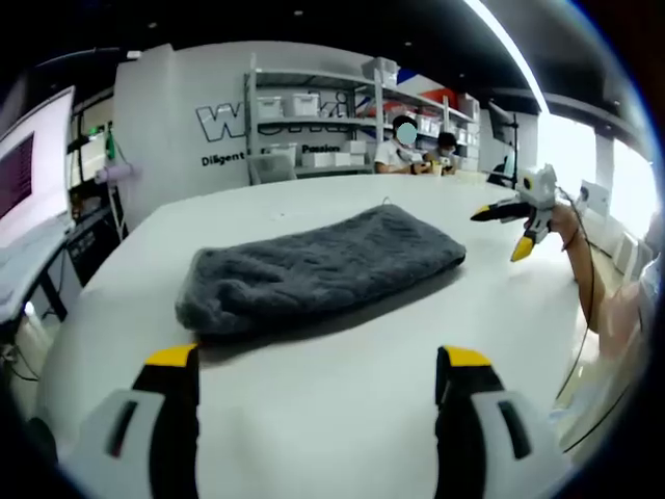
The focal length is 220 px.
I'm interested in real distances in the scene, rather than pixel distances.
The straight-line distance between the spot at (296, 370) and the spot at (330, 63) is 3.43 meters.
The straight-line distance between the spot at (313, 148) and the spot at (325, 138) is 0.23 meters.
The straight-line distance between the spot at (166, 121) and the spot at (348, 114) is 2.44 meters.
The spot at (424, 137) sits 3.24 meters from the camera.
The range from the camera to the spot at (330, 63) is 2.25 meters.
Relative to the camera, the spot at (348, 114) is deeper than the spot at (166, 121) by 1.10 meters.
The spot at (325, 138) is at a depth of 2.70 meters.
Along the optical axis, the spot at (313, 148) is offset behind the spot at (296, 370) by 2.52 meters.
